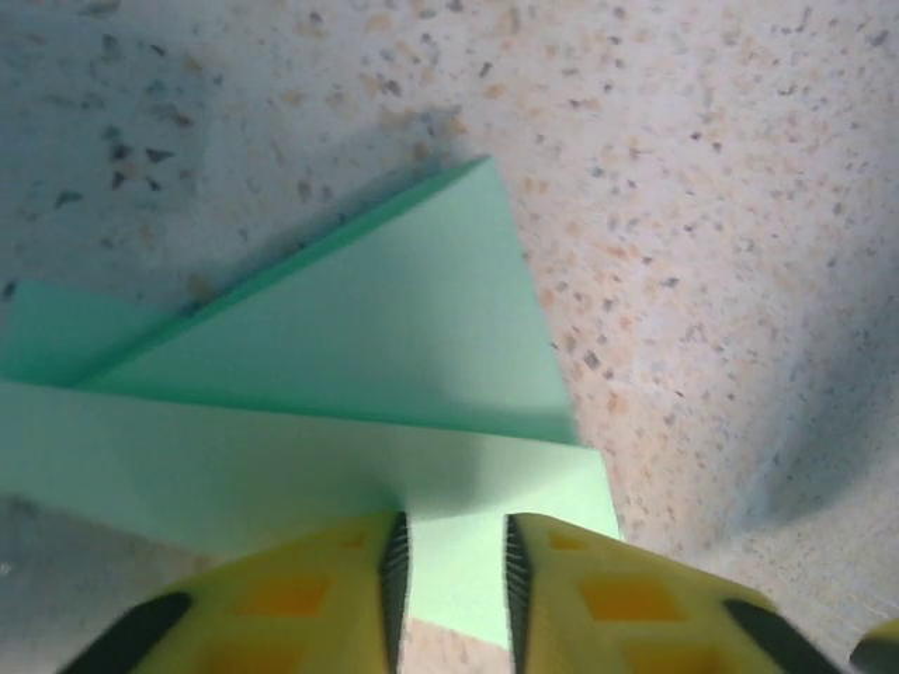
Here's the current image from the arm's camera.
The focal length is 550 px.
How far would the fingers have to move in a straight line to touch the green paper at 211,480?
It measures 0.041 meters.
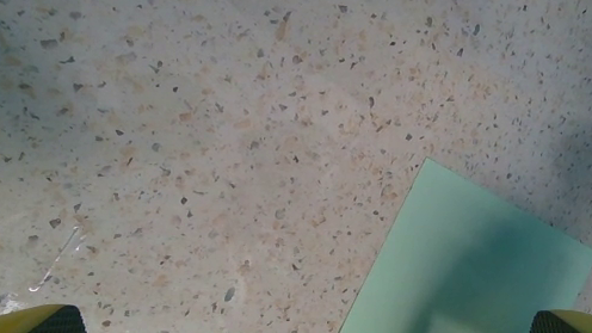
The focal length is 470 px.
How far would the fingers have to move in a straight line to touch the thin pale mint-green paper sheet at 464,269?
It measures 0.163 meters.
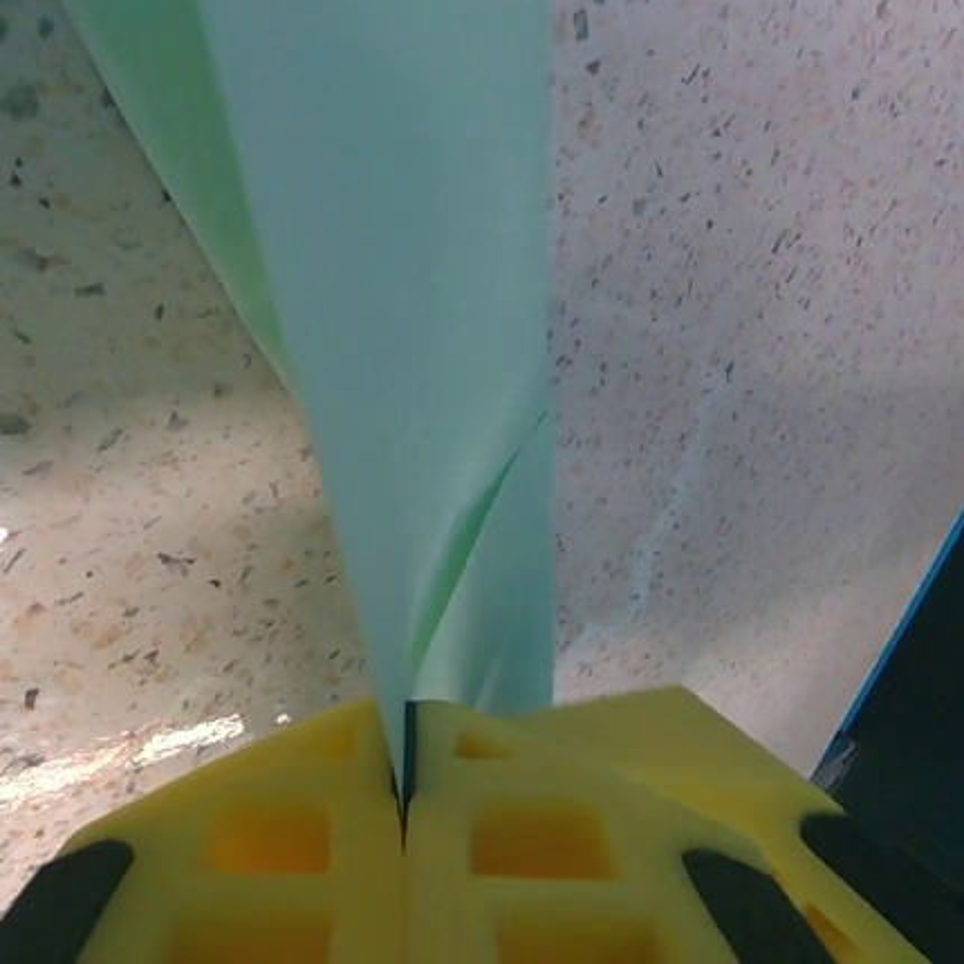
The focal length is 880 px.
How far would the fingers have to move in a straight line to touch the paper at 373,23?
It measures 0.085 meters.
